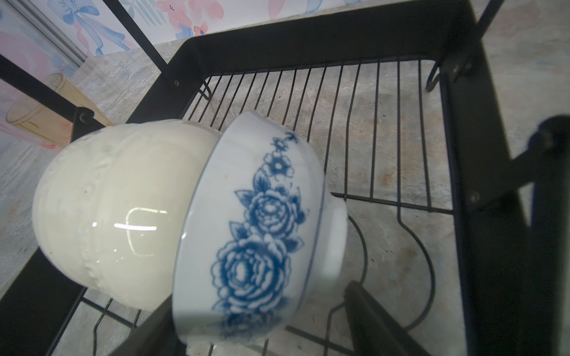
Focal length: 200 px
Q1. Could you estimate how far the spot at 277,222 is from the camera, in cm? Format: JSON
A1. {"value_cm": 6.7}

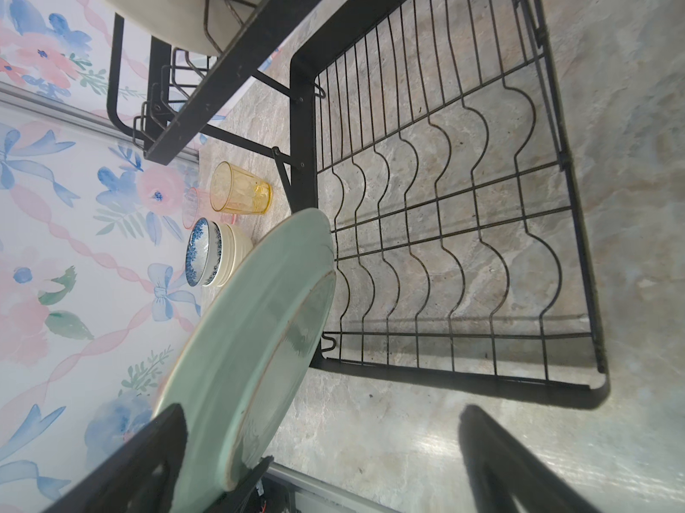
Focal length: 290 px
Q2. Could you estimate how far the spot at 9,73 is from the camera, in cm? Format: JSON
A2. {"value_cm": 53.8}

